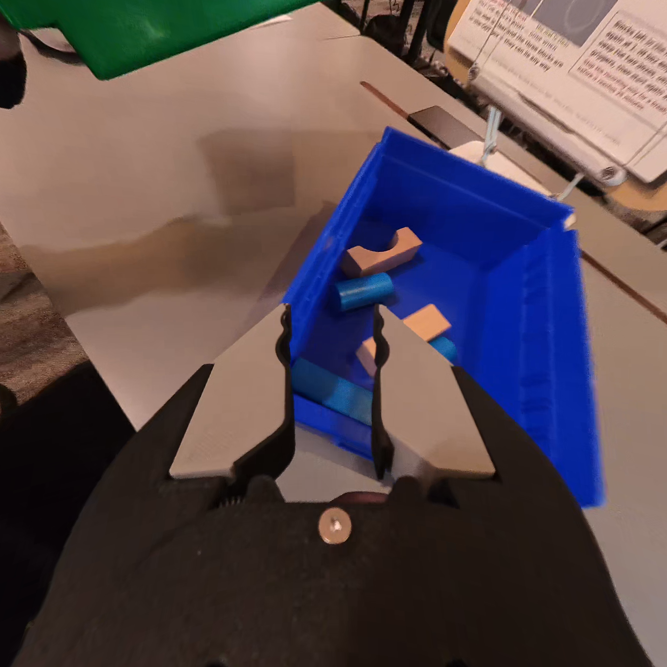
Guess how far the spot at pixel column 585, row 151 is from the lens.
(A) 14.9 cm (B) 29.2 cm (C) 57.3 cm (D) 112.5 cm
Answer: (B)
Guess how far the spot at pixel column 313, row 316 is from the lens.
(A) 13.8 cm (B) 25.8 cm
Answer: (B)
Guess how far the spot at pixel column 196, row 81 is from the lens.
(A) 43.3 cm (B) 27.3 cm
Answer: (A)
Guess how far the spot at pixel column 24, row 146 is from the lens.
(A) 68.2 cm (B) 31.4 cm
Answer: (B)
